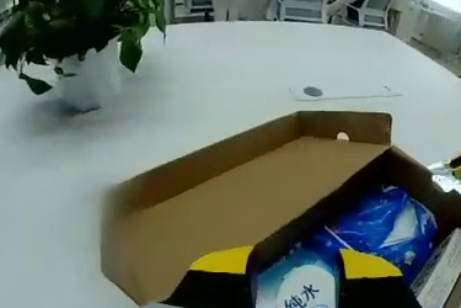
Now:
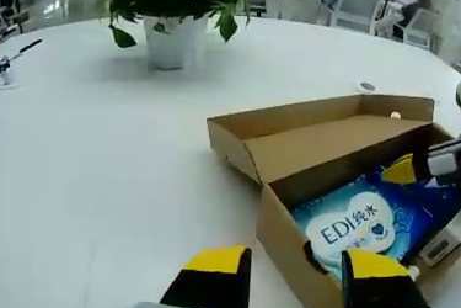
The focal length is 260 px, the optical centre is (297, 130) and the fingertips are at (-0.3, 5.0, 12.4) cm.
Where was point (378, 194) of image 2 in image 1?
[320, 265]
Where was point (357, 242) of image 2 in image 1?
out of view
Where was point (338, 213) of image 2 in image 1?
[267, 303]
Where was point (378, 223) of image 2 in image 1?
out of view
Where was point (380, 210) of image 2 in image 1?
[323, 288]
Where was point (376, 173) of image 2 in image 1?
[318, 237]
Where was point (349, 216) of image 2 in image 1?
[281, 305]
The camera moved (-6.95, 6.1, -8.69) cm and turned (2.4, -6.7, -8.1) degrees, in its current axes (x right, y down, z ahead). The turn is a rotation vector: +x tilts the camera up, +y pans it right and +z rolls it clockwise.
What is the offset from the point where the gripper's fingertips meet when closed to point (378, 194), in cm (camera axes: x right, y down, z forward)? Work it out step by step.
Match in image 1: (320, 265)
Lens distortion: too large to triangulate
Depth: about 29.6 cm
Right of the camera: about 9.7 cm
Down from the camera: about 7.6 cm
Offset = (right, down, depth) - fingertips = (9.7, 7.6, 29.6) - (-0.3, 5.0, 12.4) = (10.0, 2.6, 17.2) cm
Would closing now pinch that exact spot? no
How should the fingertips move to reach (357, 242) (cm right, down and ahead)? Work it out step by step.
Match in image 1: out of view, so can't triangulate
Depth: about 24.5 cm
Right of the camera: about 6.1 cm
Down from the camera: about 11.4 cm
Offset = (right, down, depth) - fingertips = (6.1, 11.4, 24.5) - (-0.3, 5.0, 12.4) = (6.4, 6.4, 12.1) cm
Would closing now pinch that exact spot? no
